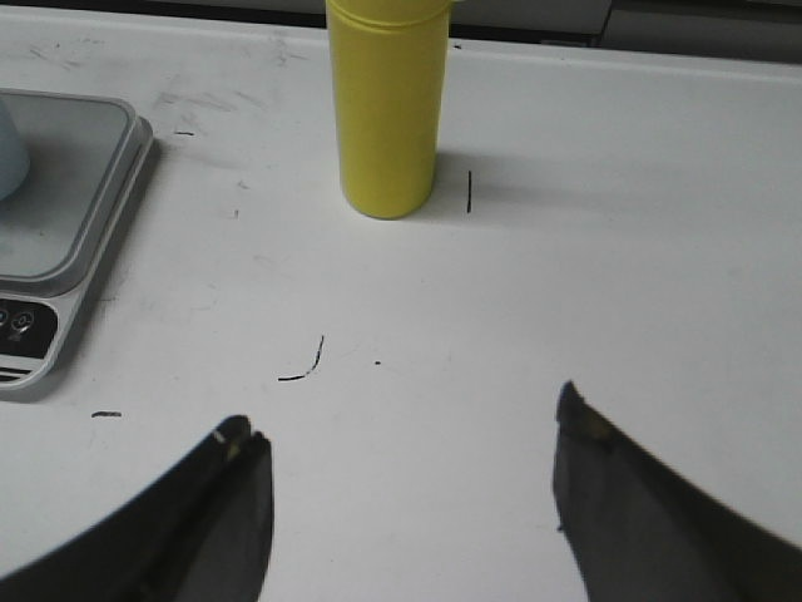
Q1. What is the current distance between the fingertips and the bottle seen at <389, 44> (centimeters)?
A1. 22 cm.

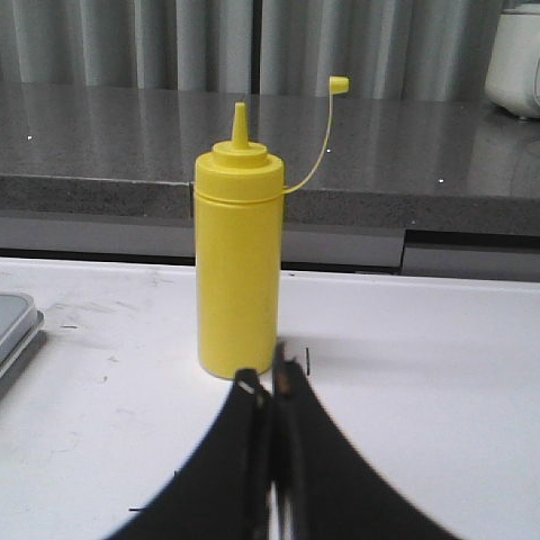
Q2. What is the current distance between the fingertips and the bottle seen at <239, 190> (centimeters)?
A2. 25 cm.

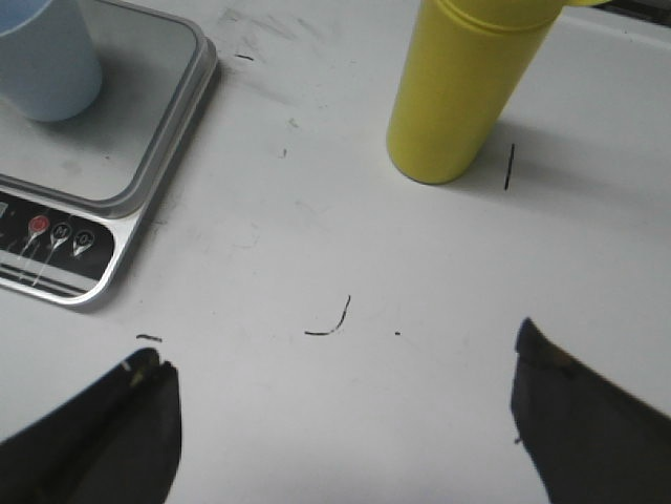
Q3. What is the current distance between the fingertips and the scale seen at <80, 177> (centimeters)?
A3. 25 cm.

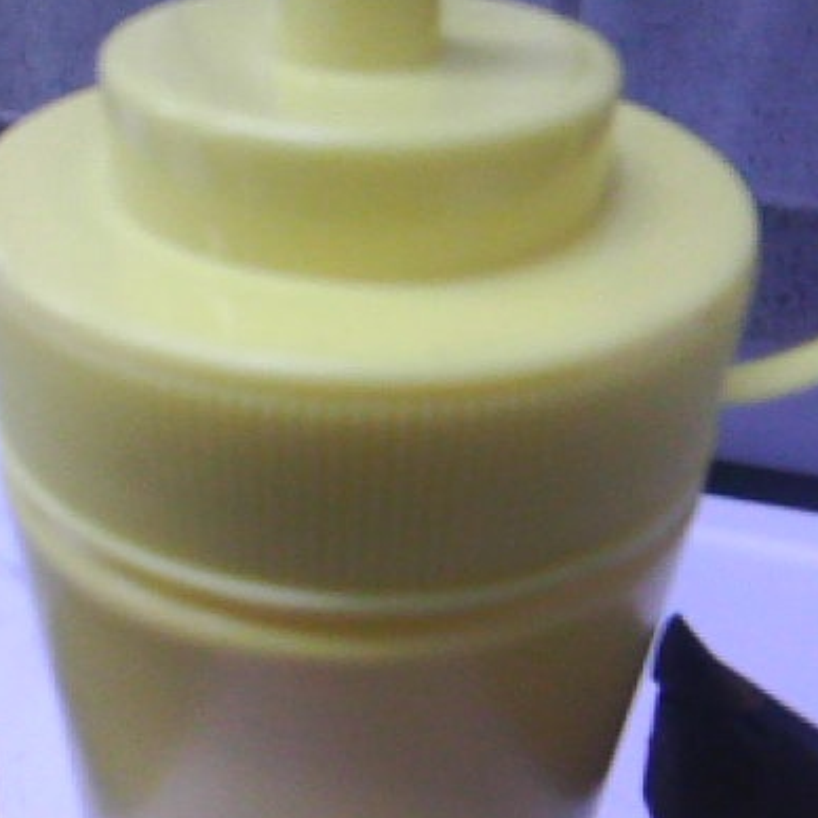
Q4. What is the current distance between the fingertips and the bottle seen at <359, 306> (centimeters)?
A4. 6 cm.

